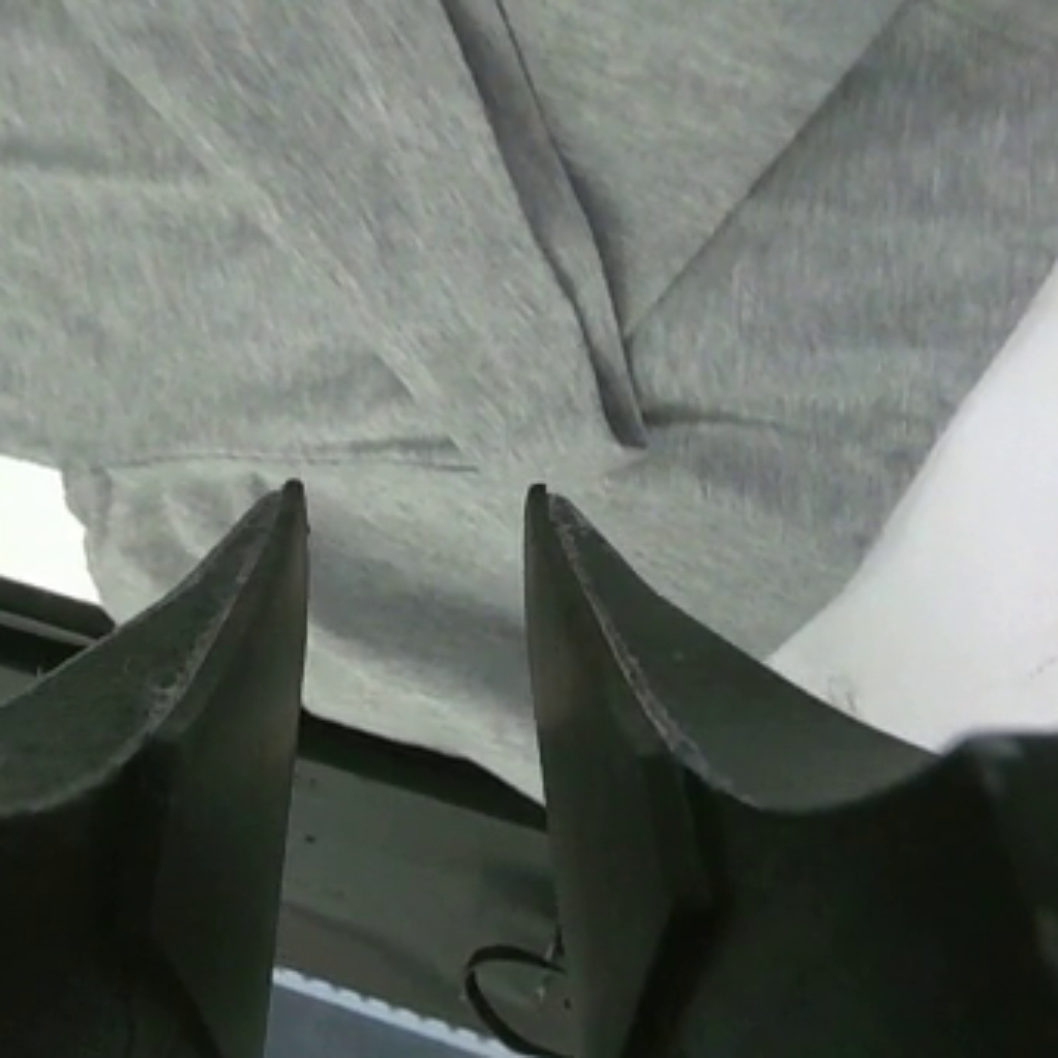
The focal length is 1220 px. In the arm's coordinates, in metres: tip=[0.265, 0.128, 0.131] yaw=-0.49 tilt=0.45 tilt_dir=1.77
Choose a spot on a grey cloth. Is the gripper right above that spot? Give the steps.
Grey cloth: pixel (417, 60)
Going straight down, the gripper lands at: (591, 167)
Gap right in the image ≈ -0.034 m
Gap up in the image ≈ 0.023 m
Image right, in the arm's axes = (cos(yaw), sin(yaw)) = (cos(-0.49), sin(-0.49)) = (0.882, -0.471)
Image up, in the arm's axes = (-sin(yaw), cos(yaw)) = (0.471, 0.882)
Move = gap right × image right + gap up × image up = -0.034 × (0.882, -0.471) + 0.023 × (0.471, 0.882) = (-0.019, 0.036) m
New position = tip + move = (0.265, 0.128) + (-0.019, 0.036) = (0.246, 0.164) m
Distance to move = √((-0.019)² + 0.036²) = 0.041 m
Lined up (within 0.02 m)? 0.041 ≥ 0.02, so no
